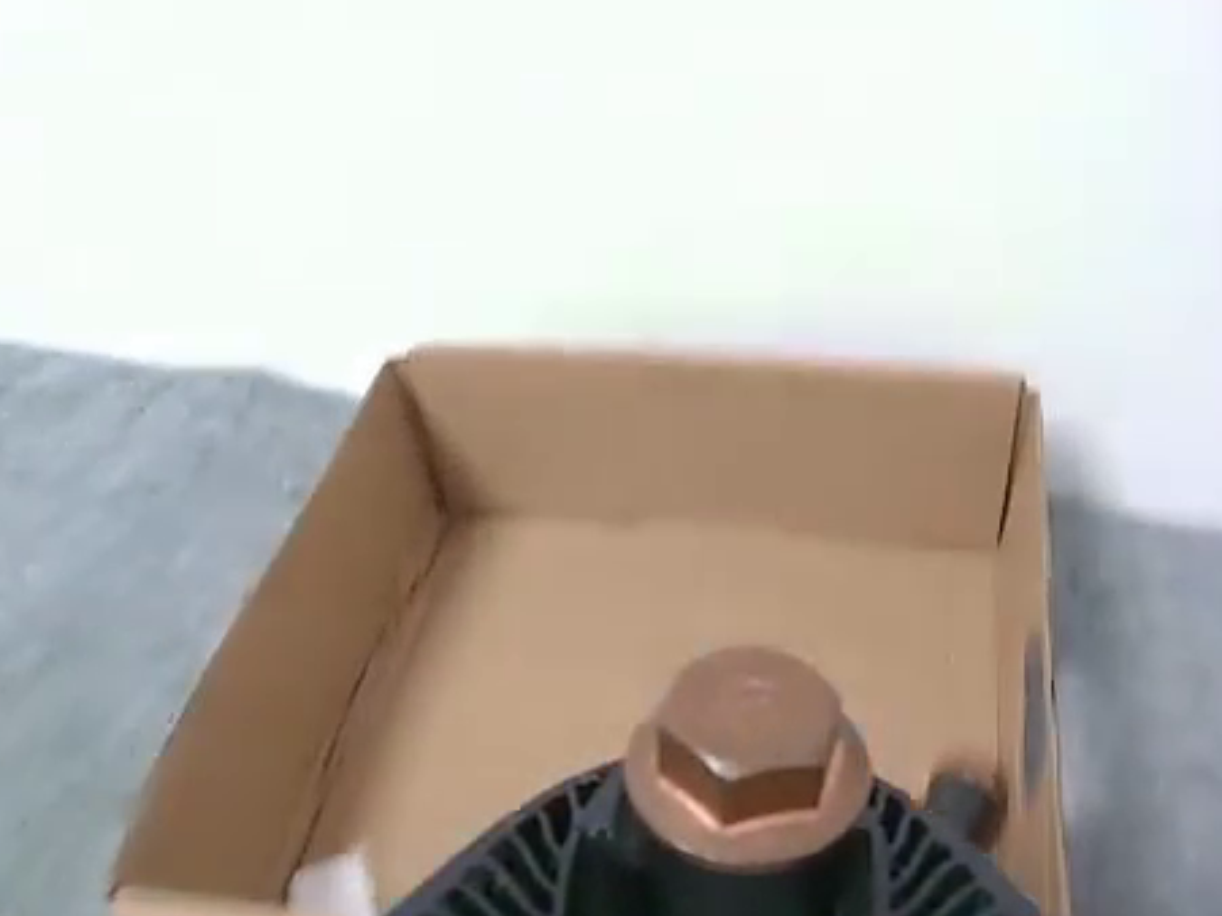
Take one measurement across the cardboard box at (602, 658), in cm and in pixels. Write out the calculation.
Actual size ≈ 21.4 cm
Opposite edges: (178, 726), (1047, 588)
Size in the image = √((1047 − 178)² + (726 − 588)²) = 880 px
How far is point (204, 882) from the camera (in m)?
0.277
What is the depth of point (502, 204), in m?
0.392
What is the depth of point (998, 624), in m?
0.375
